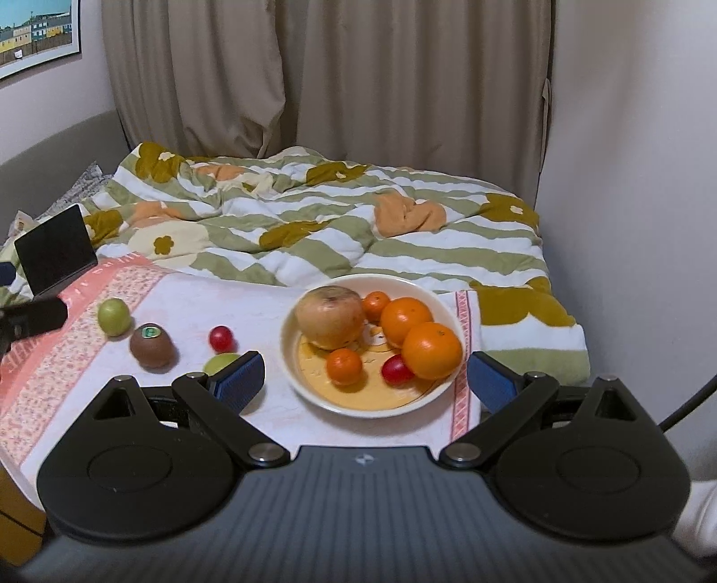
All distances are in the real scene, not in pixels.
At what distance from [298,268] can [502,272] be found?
1.572 ft

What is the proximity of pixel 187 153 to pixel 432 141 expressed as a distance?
1.184 metres

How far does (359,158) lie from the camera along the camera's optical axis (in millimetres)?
1466

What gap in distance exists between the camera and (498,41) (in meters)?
1.005

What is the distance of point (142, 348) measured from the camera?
31.6 centimetres

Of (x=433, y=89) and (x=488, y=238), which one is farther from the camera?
(x=433, y=89)

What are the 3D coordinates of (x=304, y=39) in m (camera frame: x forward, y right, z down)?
(1.128, -0.249, -0.984)

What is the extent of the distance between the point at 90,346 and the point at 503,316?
2.129ft

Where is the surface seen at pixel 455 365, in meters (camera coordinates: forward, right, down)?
(0.289, 0.083, 0.080)

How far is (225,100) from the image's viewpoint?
1.261m

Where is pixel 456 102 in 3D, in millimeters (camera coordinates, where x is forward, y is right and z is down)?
(1207, 380, -713)

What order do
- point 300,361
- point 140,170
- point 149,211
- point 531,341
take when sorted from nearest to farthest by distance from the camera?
point 300,361
point 531,341
point 149,211
point 140,170

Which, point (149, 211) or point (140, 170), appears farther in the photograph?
point (140, 170)

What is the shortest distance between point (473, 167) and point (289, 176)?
31.53 inches

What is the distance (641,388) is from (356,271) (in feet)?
2.336

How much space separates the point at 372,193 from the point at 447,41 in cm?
71.4

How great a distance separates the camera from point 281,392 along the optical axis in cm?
32.3

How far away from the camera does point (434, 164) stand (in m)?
1.405

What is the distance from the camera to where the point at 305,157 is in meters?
1.305

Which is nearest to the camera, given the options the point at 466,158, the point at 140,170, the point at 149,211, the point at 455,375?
the point at 455,375

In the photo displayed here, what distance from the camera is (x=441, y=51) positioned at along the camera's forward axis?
3.539 feet

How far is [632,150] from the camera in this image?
557 mm

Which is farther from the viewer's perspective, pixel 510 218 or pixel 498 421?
pixel 510 218
